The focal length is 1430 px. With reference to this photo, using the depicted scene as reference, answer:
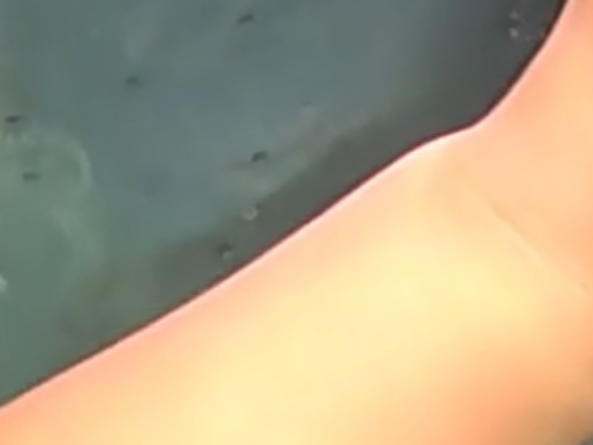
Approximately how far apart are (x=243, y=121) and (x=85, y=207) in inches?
1.42

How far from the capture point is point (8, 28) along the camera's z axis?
0.28m

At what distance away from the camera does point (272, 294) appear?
237 millimetres

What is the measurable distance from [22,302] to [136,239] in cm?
2.6

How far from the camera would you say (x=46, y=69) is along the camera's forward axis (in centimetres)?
27.9

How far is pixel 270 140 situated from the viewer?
286 millimetres

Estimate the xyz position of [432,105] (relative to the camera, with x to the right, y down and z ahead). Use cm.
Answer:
(2.7, -2.4, 28.9)

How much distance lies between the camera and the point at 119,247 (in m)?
0.28

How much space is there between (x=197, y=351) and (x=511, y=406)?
0.05m

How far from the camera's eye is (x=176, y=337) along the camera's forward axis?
0.778 ft

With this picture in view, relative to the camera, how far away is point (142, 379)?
23.1cm

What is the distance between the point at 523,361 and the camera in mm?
220

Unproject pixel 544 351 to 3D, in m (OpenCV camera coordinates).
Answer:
(0.037, 0.019, 0.220)

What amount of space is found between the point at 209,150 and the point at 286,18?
30 millimetres

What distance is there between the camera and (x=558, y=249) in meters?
0.22

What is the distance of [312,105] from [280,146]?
0.034 ft

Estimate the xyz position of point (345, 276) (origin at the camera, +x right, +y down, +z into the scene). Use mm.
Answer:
(8, 9, 232)
